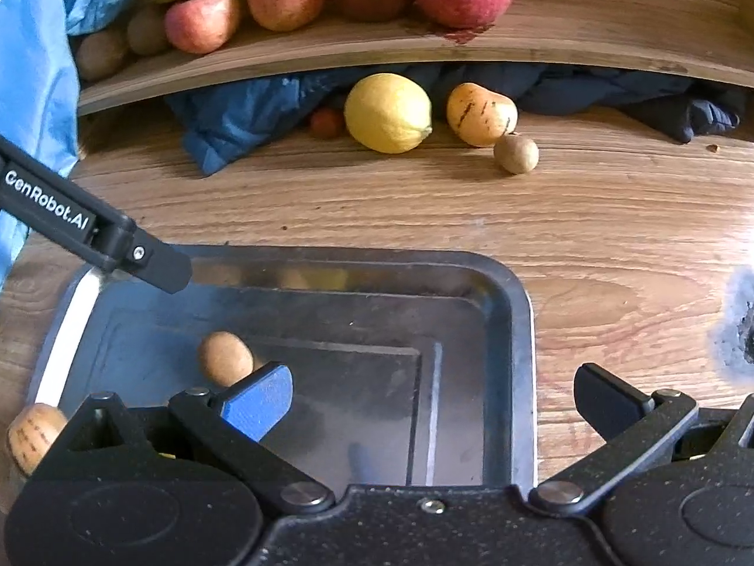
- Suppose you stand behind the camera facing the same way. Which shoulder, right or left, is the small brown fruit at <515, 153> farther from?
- Left.
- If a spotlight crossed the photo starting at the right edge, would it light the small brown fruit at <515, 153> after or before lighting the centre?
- Before.
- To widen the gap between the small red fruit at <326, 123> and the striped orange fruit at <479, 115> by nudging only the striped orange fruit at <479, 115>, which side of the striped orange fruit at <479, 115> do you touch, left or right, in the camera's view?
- Left.
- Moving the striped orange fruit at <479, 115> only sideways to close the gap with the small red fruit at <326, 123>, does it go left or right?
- Left.
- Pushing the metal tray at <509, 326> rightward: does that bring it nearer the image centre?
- No.
